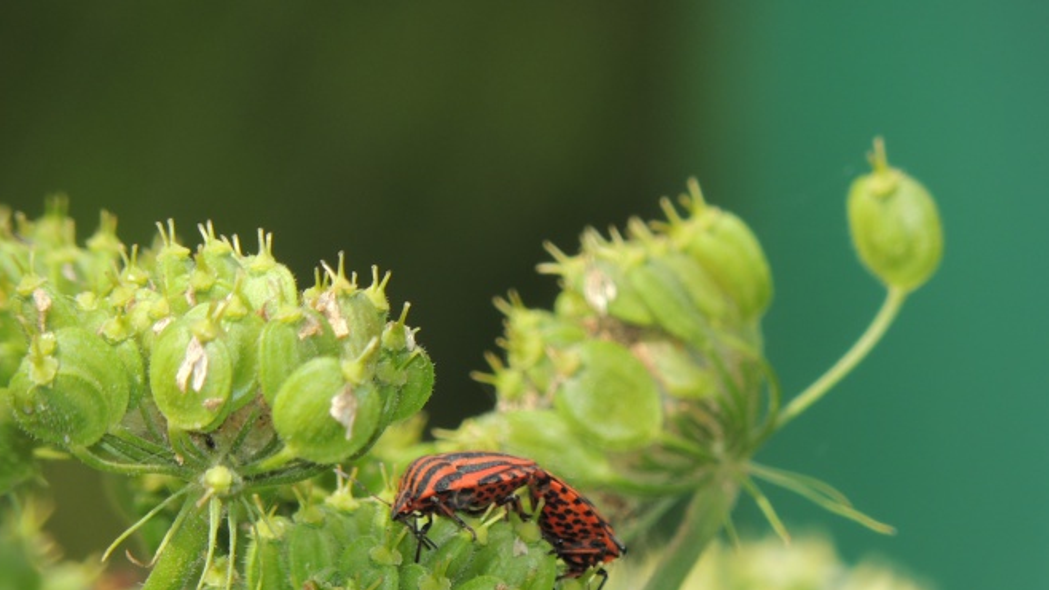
The picture puts the green stem located at (683, 552) at a depth of 186 mm.
As for the green seed pod located at (895, 225) and the point at (145, 369), the farther away is the green seed pod located at (895, 225).
Relative to the camera, the point at (684, 432) sits at a depth of 191 mm.
